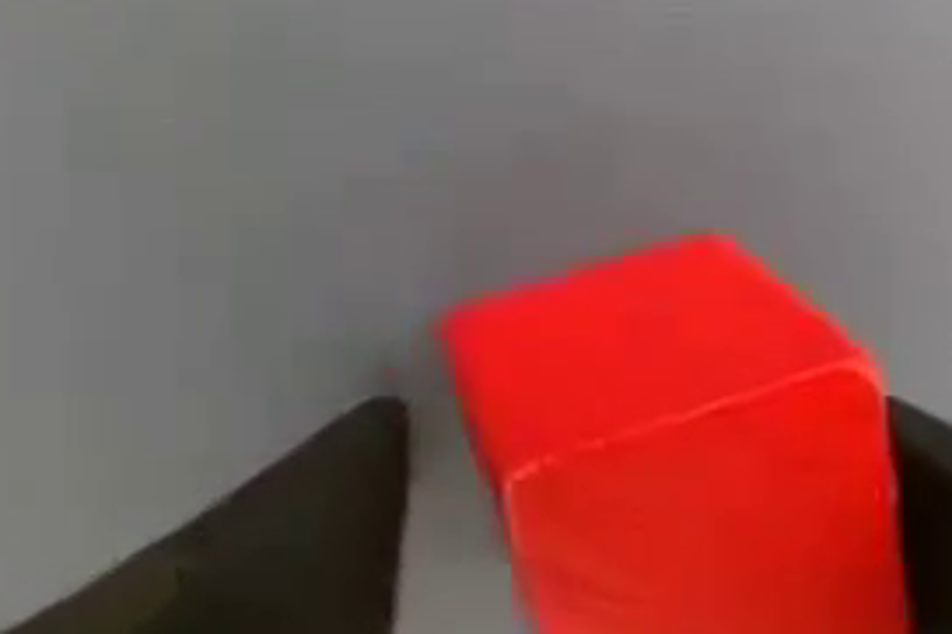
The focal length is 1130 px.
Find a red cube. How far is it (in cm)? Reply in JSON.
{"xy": [684, 485], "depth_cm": 7.8}
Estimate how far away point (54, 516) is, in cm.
9.8
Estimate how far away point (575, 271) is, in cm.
10.2
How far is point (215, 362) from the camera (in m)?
0.097
